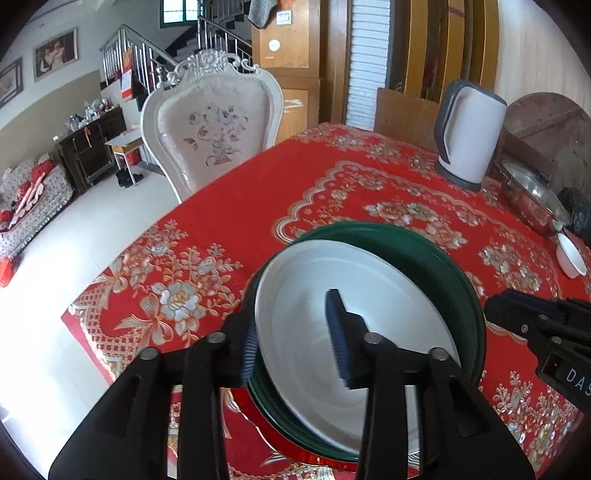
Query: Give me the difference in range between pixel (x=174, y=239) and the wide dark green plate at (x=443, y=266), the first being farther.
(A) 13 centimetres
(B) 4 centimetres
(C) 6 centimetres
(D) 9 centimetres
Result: A
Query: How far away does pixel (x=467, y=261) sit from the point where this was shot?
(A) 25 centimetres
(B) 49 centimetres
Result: A
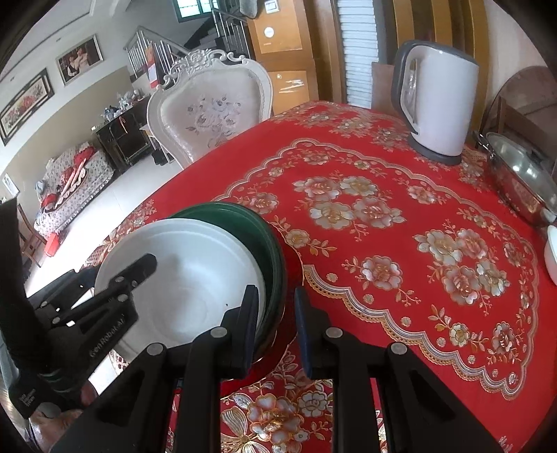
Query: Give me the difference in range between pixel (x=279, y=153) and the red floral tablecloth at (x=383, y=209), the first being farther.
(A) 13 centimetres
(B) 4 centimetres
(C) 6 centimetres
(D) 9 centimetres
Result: A
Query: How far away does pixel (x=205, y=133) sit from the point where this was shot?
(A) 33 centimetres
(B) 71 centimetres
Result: B
